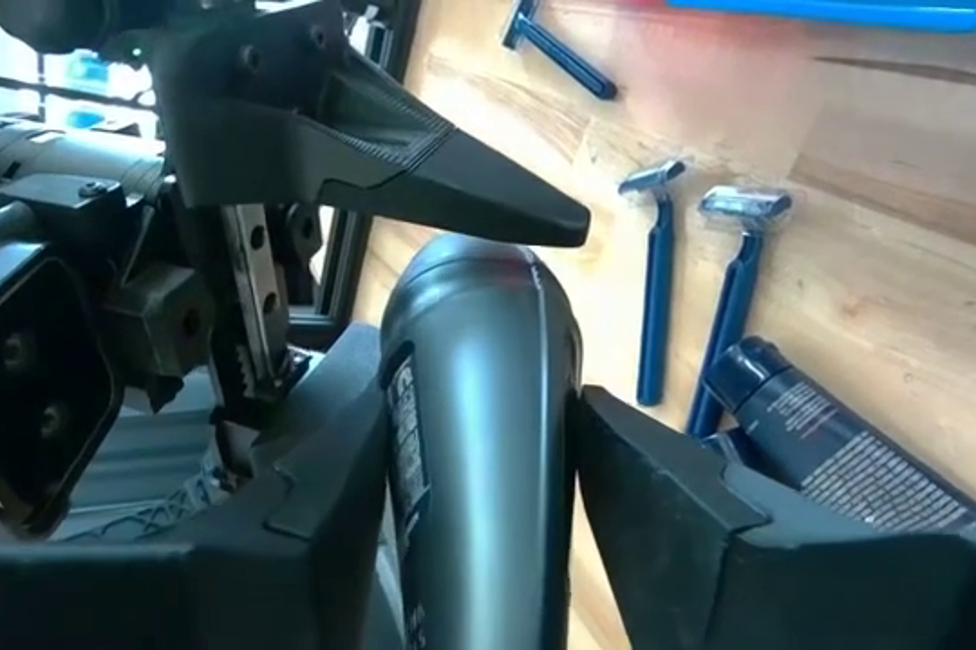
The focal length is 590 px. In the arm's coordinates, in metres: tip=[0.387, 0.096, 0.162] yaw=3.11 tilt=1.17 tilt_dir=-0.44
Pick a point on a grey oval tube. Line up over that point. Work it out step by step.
Grey oval tube: pixel (481, 331)
Where the gripper would land: (971, 386)
Offset right in the image ≈ 0.009 m, after correcting for the viewing angle (in raw pixels, the point is left of the landing spot)
Offset up in the image ≈ 0.017 m
Image right, in the arm's axes = (cos(yaw), sin(yaw)) = (cos(3.11), sin(3.11)) = (-1.000, 0.032)
Image up, in the arm's axes = (-sin(yaw), cos(yaw)) = (-0.032, -1.000)
Move = offset right × image right + offset up × image up = 0.009 × (-1.000, 0.032) + 0.017 × (-0.032, -1.000) = (-0.010, -0.017) m
Goal = tip + move = (0.387, 0.096) + (-0.010, -0.017) = (0.377, 0.079) m
Length of the move = √((-0.010)² + (-0.017)²) = 0.01972 m
Lined up already (within 0.02 m)? 0.01972 < 0.02, so yes
